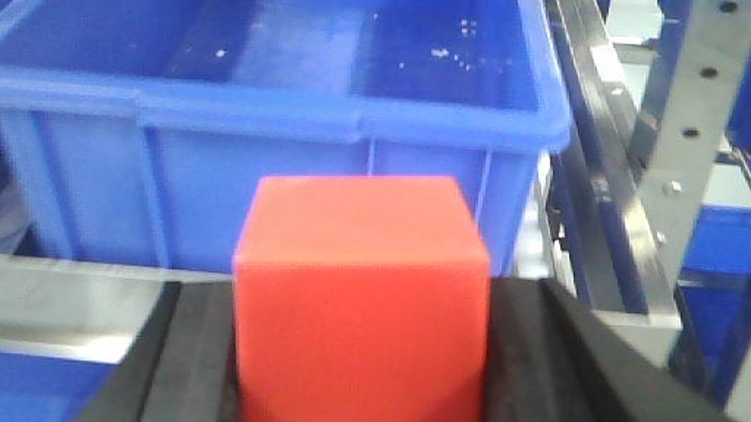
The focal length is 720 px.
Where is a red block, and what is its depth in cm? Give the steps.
Position in the image: (361, 318)
Edges: (236, 342), (487, 342)
Size in the image = 487 − 236 = 251 px
Real size ≈ 3.4 cm
Distance from the camera = focal length × real size ÷ size in the image = 720 × 3.4 ÷ 251 = 9.8 cm
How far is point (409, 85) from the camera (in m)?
0.731
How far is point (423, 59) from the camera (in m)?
0.773
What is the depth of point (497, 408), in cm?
9.7
